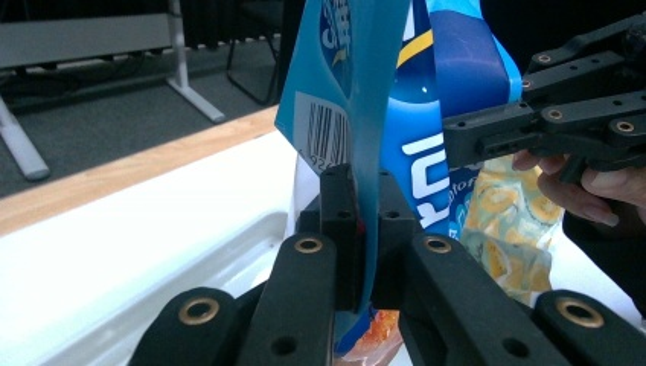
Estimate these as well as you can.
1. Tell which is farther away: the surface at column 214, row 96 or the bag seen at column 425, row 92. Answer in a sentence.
Ranking the surface at column 214, row 96 and the bag seen at column 425, row 92 by depth, the farther comes out as the surface at column 214, row 96.
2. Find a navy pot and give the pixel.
I don't see the navy pot anywhere in the frame.
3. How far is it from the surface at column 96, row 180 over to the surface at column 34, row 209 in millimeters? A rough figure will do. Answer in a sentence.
Between the surface at column 96, row 180 and the surface at column 34, row 209, the distance is 68 mm.
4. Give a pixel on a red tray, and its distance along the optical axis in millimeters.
The camera can't see the red tray from here.
